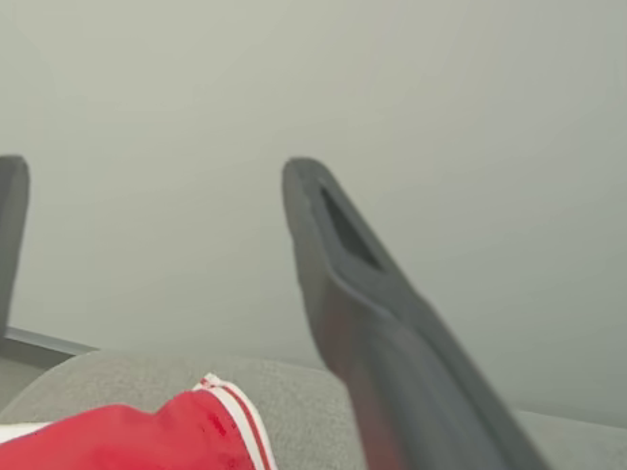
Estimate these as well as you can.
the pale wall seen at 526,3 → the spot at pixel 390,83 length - 121 millimeters
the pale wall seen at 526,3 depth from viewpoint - 539 millimeters
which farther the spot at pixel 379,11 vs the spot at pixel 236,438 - The spot at pixel 379,11
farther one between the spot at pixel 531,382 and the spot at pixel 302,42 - The spot at pixel 531,382
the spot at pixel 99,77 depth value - 649 millimeters
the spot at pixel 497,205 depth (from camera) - 627 millimeters
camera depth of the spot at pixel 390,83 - 592 millimeters
